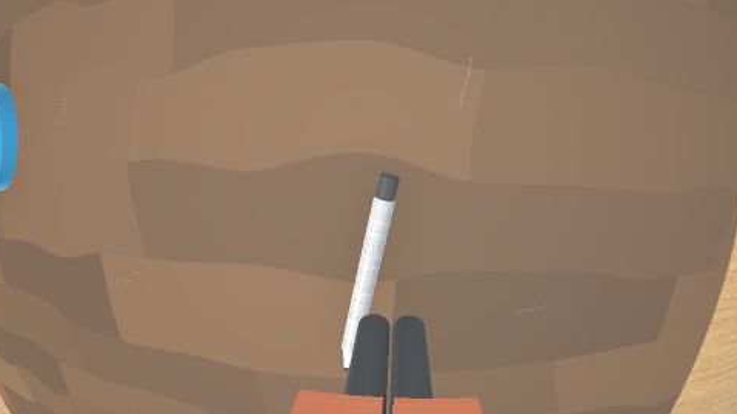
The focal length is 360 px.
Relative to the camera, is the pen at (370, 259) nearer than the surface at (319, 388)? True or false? True.
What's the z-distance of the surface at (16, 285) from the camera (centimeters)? Approx. 21.5 centimeters.
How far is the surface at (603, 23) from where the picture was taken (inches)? Approx. 5.3 inches.
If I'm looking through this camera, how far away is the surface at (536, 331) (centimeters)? Approx. 17.6 centimeters.
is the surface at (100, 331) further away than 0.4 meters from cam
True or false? False.
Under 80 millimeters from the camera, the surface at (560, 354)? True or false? False.
